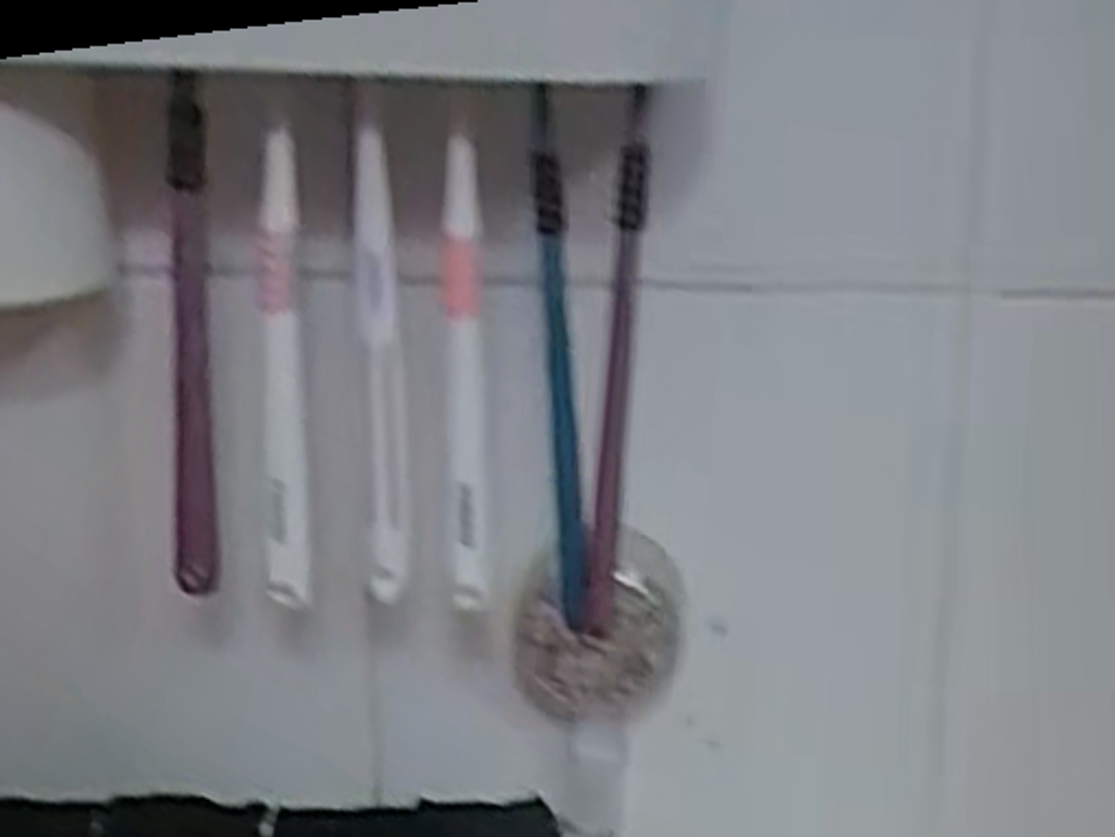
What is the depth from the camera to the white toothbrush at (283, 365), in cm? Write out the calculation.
Edges: (277, 125), (290, 608)
Real span across the line of sight ≈ 14.0 cm
Span in the image = √((290 − 277)² + (608 − 125)²) = 483 px
Focal length ≈ 1520 px
Distance = focal length × real span / span in the image = 1520 × 14.0 / 483 = 44.1 cm
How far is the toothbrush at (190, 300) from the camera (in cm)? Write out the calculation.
Edges: (187, 70), (197, 594)
Real span across the line of sight ≈ 15.3 cm
Span in the image = √((197 − 187)² + (594 − 70)²) = 524 px
Distance = focal length × real span / span in the image = 1520 × 15.3 / 524 = 44.4 cm
